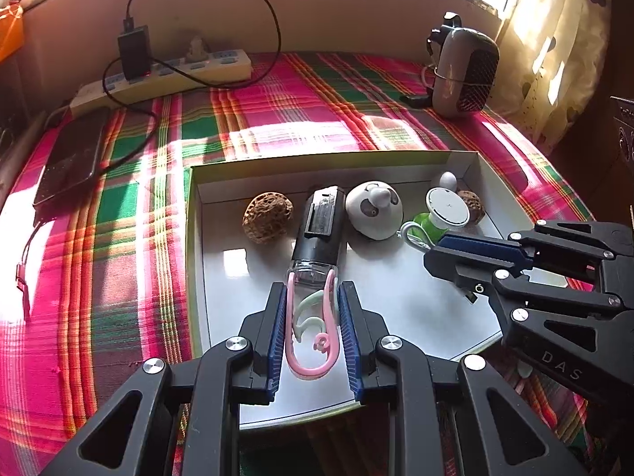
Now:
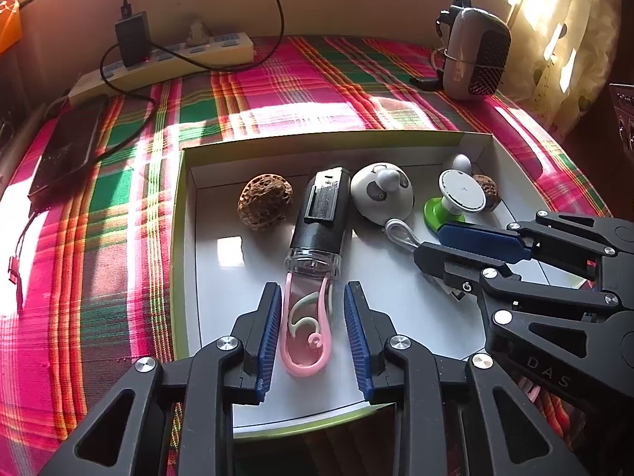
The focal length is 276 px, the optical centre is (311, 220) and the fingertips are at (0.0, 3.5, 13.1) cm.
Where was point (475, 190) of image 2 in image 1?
[460, 206]
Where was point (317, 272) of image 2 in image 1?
[317, 282]
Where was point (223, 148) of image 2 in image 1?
[228, 167]
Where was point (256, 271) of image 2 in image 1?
[260, 281]
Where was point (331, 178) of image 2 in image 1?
[327, 196]
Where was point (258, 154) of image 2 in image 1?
[260, 173]
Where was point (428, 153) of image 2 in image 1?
[417, 171]
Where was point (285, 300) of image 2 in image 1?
[289, 304]
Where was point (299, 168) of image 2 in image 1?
[298, 185]
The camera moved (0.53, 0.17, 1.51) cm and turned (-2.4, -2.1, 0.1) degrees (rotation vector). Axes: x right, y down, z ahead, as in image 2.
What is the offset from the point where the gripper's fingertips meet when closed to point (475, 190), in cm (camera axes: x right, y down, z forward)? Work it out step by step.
In image 1: (460, 206)
Lens distortion: too large to triangulate
Estimated depth: about 15.1 cm
Right of the camera: about 10.4 cm
Down from the camera: about -1.9 cm
From the fingertips = (right, down, depth) - fingertips = (10.4, -1.9, 15.1) - (0.0, 3.5, 13.1) = (10.4, -5.4, 2.0) cm
Between the fingers? no
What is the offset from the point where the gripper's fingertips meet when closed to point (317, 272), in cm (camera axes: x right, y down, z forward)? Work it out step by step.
In image 1: (317, 282)
Lens distortion: small
With the camera's turn undone = (317, 282) rotated by (2.4, 2.1, -0.1) degrees = (327, 270)
Disparity in x = 327 - 317 = 10 px
Pixels from centre = 327 - 311 = 16 px
Depth = (focal length * move right - pixels from centre * move ahead) / disparity = (276 * 0.53 - 16 * 1.51) / 10 = (146.28 - 24.16) / 10 = 122.12 / 10 = 12.2 cm
Right of the camera = (x - centre x) * depth / focal length = (317 - 311) * 12.2 / 276 = 0.3 cm
Down from the camera = (y - centre y) * depth / focal length = (272 - 220) * 12.2 / 276 = 2.3 cm
From the fingertips = (right, down, depth) - fingertips = (0.3, 2.3, 12.2) - (0.0, 3.5, 13.1) = (0.3, -1.2, -0.9) cm
Between the fingers? maybe
